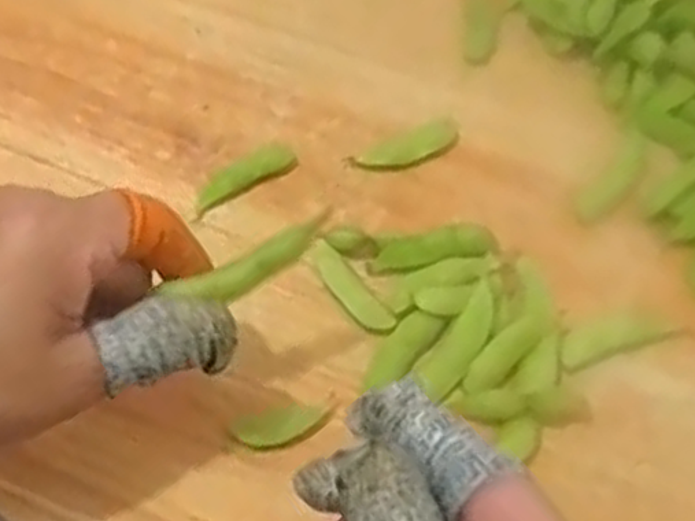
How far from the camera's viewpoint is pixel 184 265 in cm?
29.5

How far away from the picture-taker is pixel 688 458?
35.4 centimetres

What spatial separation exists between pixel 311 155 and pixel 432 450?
0.185 metres

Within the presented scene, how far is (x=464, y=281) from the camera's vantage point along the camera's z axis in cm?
37.3

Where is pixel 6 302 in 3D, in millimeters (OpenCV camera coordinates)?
(-91, 11, 254)

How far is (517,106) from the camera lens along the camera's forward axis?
42.9 cm

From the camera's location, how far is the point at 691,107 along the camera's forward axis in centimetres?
43.1

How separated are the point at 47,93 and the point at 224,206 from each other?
0.099m

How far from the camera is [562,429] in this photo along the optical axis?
351mm

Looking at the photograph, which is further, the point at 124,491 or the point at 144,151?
the point at 144,151

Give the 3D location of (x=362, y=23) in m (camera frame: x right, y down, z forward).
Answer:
(0.006, -0.108, 0.450)

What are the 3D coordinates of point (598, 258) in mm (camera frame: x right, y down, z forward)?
(96, -1, 391)

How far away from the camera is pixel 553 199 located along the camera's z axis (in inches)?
15.99

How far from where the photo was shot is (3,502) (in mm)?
325

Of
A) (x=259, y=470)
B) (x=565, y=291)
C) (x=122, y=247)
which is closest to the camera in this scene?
(x=122, y=247)

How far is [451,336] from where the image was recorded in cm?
36.0

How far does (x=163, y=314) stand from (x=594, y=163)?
211mm

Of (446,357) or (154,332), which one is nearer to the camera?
(154,332)

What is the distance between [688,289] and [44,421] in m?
0.246

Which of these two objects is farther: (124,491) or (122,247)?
(124,491)

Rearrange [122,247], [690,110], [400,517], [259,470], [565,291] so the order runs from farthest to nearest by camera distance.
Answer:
[690,110] > [565,291] > [259,470] > [122,247] > [400,517]

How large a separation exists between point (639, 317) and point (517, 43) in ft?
0.464

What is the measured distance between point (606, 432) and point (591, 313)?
46 mm
